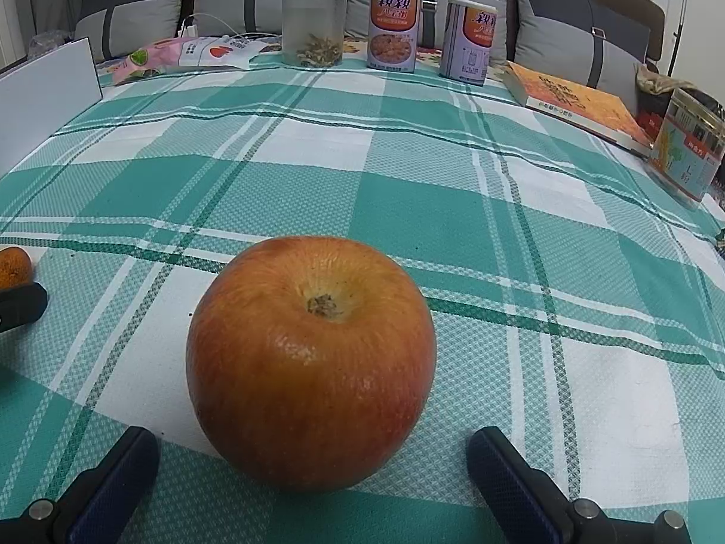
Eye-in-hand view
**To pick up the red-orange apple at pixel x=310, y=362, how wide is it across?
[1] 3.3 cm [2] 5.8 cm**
2

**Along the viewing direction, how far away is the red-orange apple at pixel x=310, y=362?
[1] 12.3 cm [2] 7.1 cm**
2

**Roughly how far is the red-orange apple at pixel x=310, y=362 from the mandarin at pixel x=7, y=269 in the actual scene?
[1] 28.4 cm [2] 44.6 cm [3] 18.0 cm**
3

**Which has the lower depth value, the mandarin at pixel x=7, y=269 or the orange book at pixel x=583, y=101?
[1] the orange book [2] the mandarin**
2

